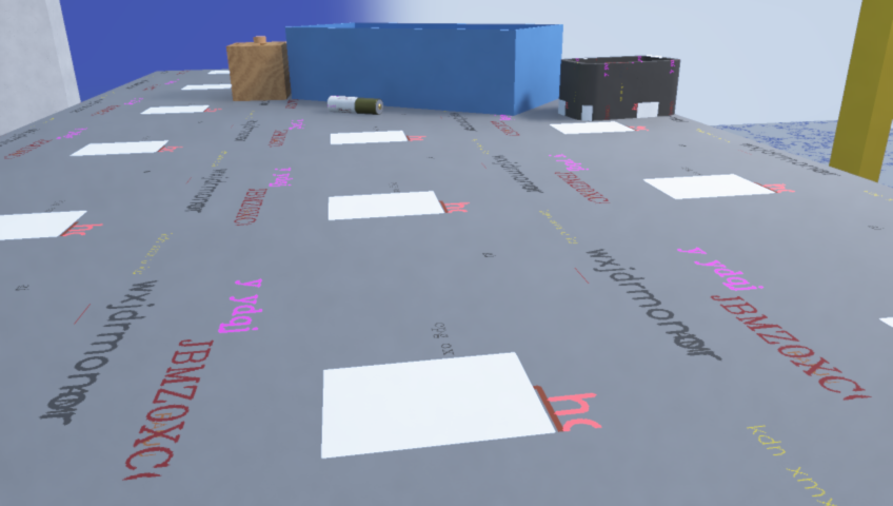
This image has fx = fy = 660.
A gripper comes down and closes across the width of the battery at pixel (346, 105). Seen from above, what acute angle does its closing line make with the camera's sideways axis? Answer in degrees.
65
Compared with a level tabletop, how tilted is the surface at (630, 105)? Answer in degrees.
90
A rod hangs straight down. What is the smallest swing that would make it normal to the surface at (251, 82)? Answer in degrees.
90
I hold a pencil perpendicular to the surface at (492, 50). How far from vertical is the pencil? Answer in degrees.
90
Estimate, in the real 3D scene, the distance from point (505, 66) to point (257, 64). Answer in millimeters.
340
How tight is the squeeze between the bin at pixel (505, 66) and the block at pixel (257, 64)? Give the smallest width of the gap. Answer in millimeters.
6
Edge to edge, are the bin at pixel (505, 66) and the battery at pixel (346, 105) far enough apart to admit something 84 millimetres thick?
no
